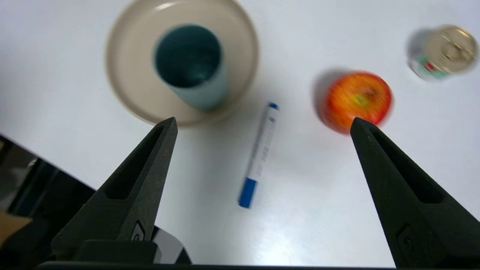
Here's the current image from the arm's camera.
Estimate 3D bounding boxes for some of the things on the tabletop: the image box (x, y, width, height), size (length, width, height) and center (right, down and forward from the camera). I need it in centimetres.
1. small tin can: [409, 26, 68, 56], [7.0, 6.6, 3.9], [28.5, -11.2, 34.6] cm

